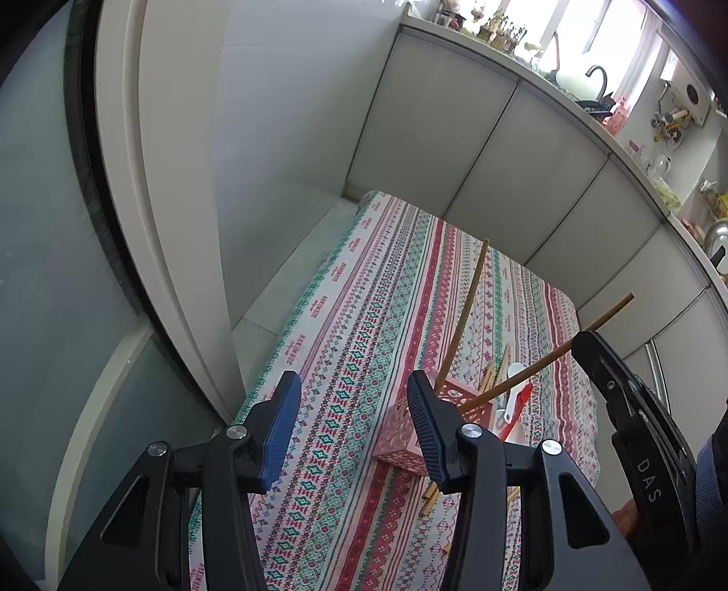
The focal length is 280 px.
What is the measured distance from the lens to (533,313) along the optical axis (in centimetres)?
50.6

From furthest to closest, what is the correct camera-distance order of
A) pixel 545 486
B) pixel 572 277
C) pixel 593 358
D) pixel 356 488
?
pixel 572 277 → pixel 356 488 → pixel 593 358 → pixel 545 486

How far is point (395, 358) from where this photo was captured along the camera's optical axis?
1.161 ft

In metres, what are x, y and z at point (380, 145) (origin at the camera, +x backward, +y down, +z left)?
(-0.879, -0.580, -0.089)

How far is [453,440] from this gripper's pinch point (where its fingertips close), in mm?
63

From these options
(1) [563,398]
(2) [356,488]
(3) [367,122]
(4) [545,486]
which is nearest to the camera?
(4) [545,486]

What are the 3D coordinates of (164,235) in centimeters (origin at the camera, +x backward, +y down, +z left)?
(-13.1, -4.2, 11.0)

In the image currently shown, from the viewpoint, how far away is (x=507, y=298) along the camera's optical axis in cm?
50.6

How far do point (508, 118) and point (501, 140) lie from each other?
8.5 cm

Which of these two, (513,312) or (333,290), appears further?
(513,312)

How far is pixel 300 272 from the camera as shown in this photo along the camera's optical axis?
826 mm

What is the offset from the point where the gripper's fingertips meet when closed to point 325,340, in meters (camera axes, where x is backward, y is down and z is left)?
(-0.208, 0.005, 0.036)

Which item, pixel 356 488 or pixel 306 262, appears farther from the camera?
pixel 306 262

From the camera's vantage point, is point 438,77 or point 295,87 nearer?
point 295,87

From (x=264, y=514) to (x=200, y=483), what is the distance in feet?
0.689

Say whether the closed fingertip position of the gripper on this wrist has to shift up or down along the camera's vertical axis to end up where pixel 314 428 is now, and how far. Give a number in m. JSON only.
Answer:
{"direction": "down", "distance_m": 0.093}

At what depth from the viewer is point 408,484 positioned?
26.3 cm

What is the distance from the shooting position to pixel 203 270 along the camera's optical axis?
195mm

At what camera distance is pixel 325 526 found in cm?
21.6

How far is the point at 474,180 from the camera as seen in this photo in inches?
33.55

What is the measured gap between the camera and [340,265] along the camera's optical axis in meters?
0.421

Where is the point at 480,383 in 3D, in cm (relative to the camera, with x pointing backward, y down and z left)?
(-37.2, 11.1, -18.4)

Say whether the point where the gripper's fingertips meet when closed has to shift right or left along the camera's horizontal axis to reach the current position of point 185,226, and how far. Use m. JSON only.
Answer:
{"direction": "left", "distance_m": 0.107}

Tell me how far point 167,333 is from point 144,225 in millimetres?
93

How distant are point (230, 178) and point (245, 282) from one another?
0.953ft

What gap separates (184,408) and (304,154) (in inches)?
21.96

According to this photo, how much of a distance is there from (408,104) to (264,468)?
995 millimetres
